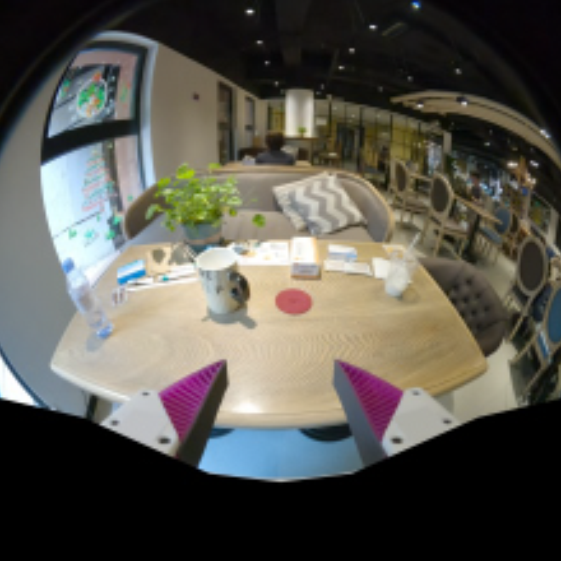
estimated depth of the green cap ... Not in the image
spatial distance point (240, 376) to the red coaster seen at (294, 302) ... 9.1 inches
